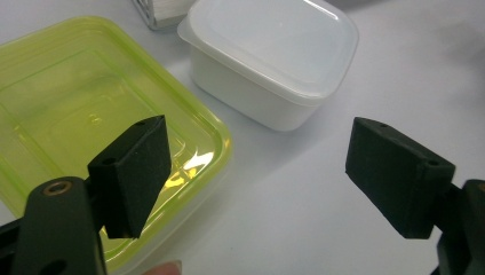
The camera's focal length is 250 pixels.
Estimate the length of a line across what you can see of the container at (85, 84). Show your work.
Real span ~ 14.3 cm
Opposite edges: (17, 216), (157, 63)
Span in pixels = sqrt((157 - 17)**2 + (216 - 63)**2) = 207 px
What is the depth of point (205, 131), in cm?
21.1
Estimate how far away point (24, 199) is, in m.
0.161
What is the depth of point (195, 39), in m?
0.172
